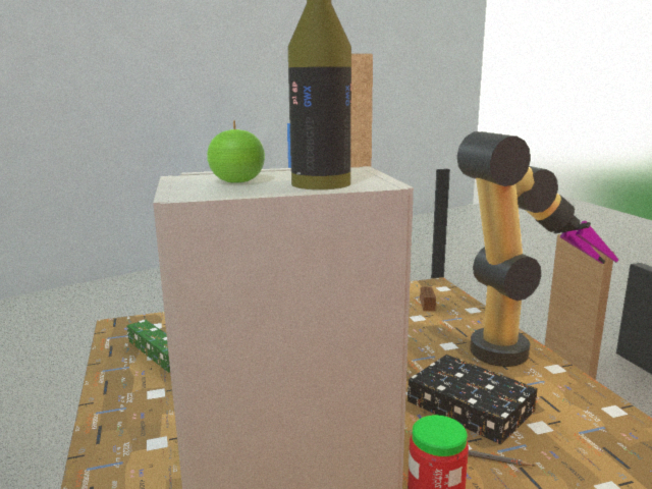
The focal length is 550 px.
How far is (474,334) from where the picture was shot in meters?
1.167

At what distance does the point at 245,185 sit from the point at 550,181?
74.2 cm

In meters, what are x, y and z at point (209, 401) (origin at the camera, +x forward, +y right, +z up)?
(0.611, -0.129, -0.174)

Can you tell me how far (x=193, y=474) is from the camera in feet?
2.072

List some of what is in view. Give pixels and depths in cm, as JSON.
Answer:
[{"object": "pencil", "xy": [498, 458], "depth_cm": 83.2}, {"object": "box", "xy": [473, 397], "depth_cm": 91.9}, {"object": "jar", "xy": [437, 454], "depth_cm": 68.4}]

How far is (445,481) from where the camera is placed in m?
0.690

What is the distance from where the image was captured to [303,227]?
579mm

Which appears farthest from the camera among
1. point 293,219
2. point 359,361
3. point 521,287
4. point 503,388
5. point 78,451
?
point 521,287

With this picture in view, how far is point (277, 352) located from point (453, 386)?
454 millimetres

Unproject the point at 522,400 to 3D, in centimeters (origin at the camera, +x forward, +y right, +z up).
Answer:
(90.9, 32.3, -25.7)

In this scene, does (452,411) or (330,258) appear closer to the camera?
(330,258)

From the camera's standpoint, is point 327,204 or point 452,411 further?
point 452,411

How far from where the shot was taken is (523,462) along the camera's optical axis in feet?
2.700

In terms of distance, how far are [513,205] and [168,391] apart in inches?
28.77

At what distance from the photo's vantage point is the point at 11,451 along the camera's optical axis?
86.36 inches

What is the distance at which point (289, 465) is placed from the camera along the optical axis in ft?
2.161

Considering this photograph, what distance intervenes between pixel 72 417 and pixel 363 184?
228.3cm

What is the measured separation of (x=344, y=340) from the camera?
62.8 centimetres
